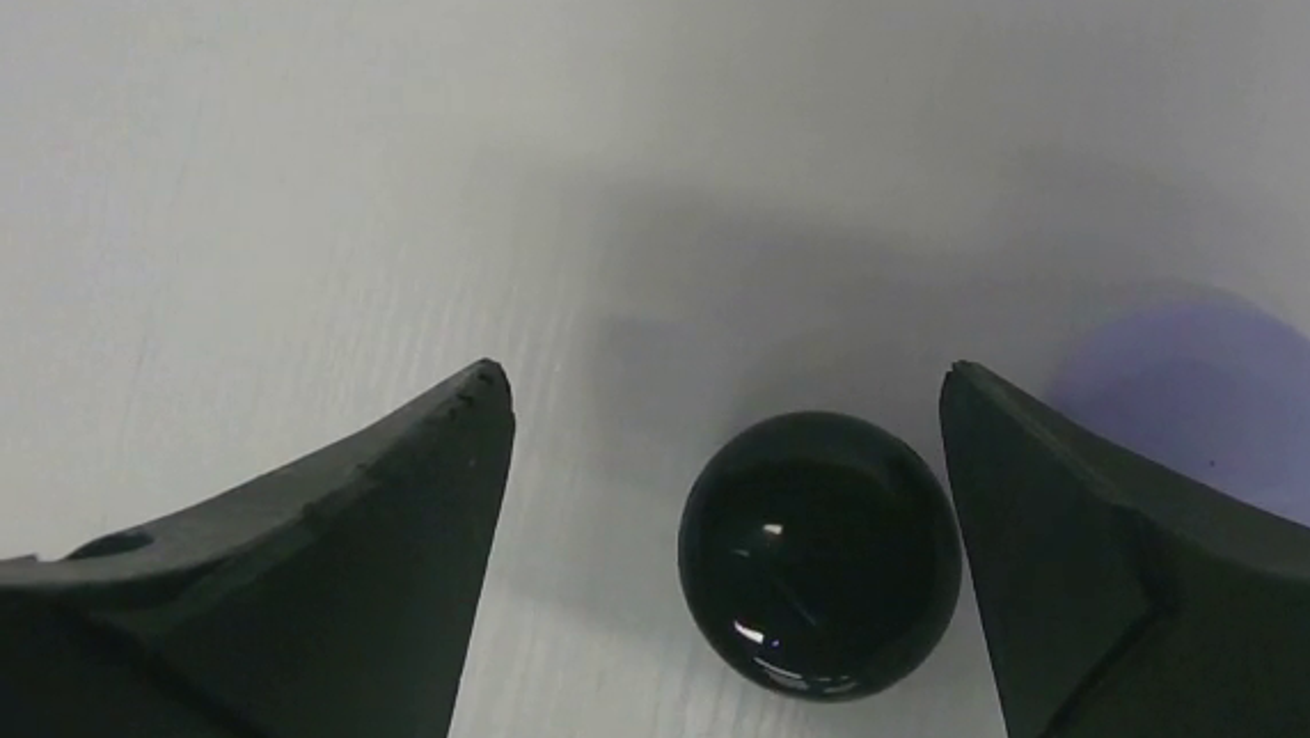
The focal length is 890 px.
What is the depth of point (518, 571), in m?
0.182
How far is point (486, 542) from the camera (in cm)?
13.6
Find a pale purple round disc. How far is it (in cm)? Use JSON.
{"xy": [1214, 404], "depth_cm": 13.5}
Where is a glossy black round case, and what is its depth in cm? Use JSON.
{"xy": [818, 551], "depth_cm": 15.0}
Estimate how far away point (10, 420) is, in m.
0.216
